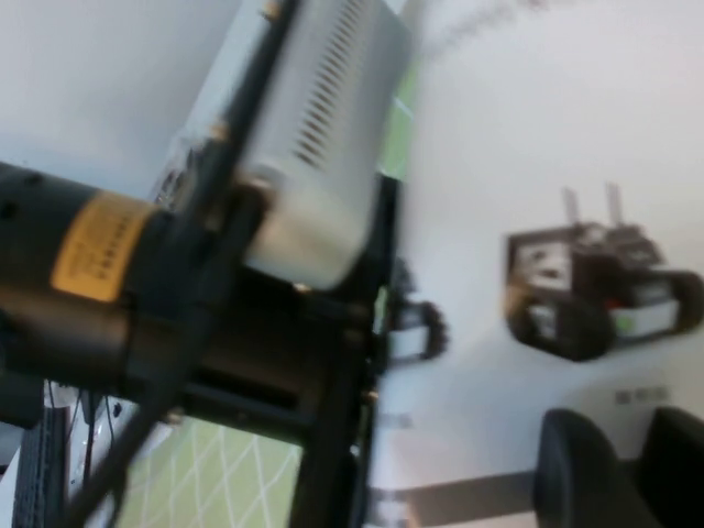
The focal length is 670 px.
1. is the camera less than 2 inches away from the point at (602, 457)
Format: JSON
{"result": false}
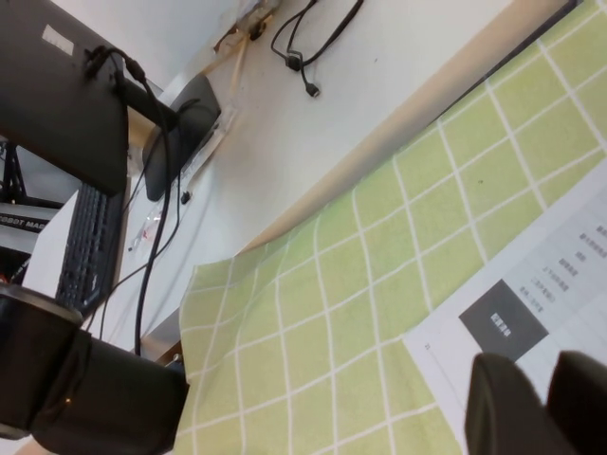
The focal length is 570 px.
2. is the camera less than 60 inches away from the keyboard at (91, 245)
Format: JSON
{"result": true}
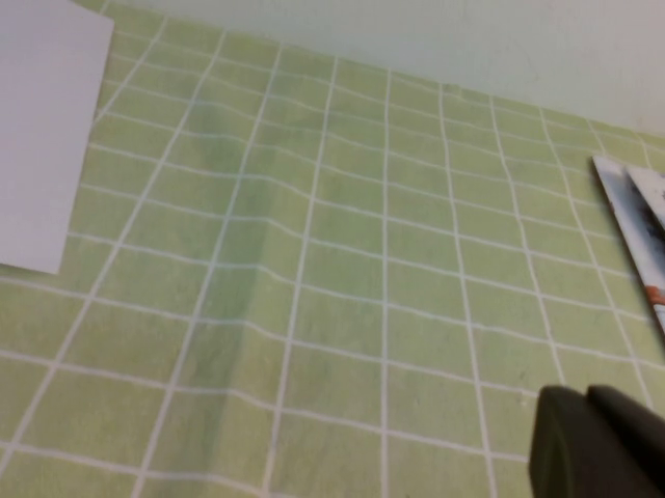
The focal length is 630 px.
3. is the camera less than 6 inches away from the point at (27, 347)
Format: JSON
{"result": false}
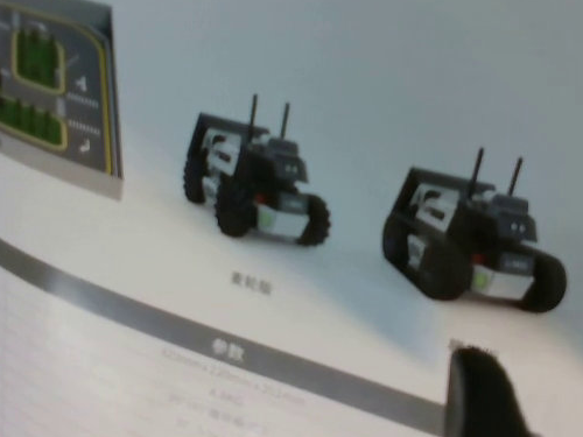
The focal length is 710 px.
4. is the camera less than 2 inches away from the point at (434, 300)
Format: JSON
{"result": false}
